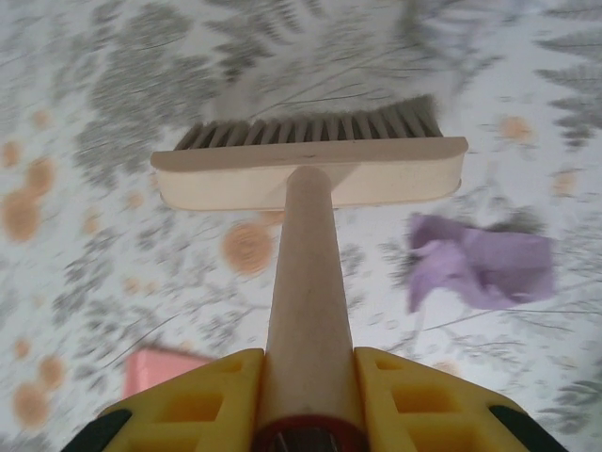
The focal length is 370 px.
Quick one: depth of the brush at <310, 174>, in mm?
The brush at <310, 174> is at a depth of 163 millimetres.
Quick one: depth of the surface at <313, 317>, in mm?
The surface at <313, 317> is at a depth of 91 millimetres.
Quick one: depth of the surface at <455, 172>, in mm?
The surface at <455, 172> is at a depth of 171 millimetres.
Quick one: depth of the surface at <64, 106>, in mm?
The surface at <64, 106> is at a depth of 309 millimetres.
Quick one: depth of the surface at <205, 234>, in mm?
The surface at <205, 234> is at a depth of 281 millimetres.
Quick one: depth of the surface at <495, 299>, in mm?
The surface at <495, 299> is at a depth of 211 millimetres.
